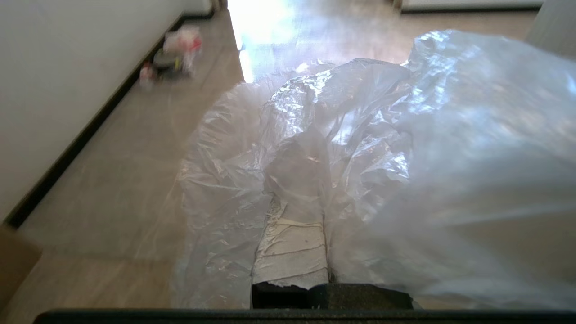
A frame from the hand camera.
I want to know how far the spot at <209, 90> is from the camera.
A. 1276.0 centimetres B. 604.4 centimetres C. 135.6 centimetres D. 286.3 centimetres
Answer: C
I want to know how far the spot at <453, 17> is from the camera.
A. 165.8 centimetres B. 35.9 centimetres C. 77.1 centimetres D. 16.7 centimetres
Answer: A
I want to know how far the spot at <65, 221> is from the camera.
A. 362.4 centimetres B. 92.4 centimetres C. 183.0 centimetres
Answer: B
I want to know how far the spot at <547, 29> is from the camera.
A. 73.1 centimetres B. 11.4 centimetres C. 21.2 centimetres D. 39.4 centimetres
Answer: C
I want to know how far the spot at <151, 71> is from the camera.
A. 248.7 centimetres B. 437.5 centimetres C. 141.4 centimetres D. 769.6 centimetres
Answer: C
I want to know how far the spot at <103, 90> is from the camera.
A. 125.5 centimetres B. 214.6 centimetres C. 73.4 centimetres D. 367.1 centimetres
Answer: A
